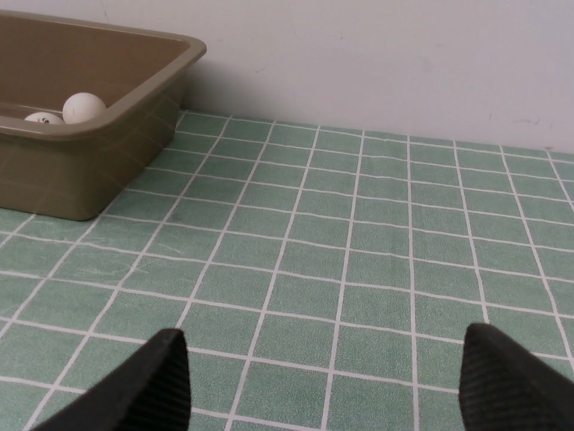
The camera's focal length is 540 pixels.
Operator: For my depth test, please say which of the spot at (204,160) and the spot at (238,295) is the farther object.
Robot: In this photo, of the spot at (204,160) and the spot at (238,295), the more distant one is the spot at (204,160).
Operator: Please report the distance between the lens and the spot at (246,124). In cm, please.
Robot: The distance between the camera and the spot at (246,124) comes out to 59.4 cm.
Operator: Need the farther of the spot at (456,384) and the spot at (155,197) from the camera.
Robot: Of the spot at (456,384) and the spot at (155,197), the more remote from the camera is the spot at (155,197).
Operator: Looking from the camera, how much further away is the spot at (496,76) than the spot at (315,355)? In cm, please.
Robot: Depth-wise, the spot at (496,76) exceeds the spot at (315,355) by 22.0 cm.
